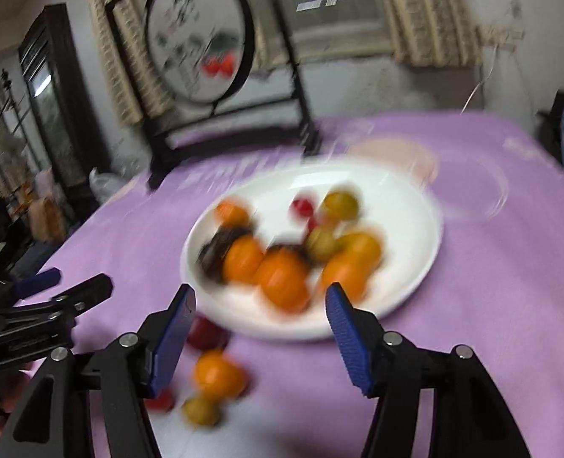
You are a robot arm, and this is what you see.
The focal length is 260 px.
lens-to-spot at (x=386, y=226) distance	254mm.
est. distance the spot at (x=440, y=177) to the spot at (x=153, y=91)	1169mm.
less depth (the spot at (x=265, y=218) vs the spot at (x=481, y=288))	The spot at (x=481, y=288).
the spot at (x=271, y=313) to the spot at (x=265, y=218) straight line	139mm.
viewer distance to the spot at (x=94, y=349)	202mm.
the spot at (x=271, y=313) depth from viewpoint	201mm.
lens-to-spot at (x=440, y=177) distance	287mm.
